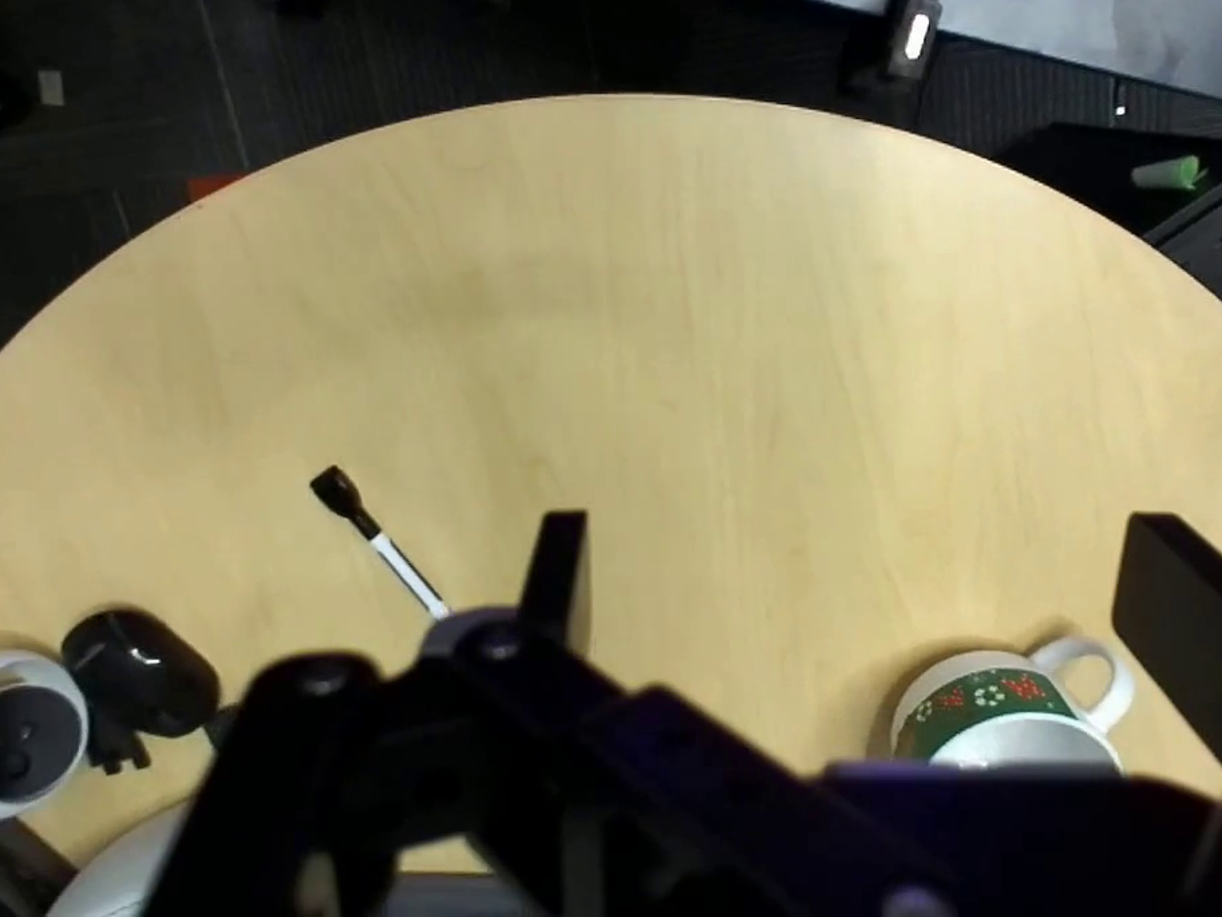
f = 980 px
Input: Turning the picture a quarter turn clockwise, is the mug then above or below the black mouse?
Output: below
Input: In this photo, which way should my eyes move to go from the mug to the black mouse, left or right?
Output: left
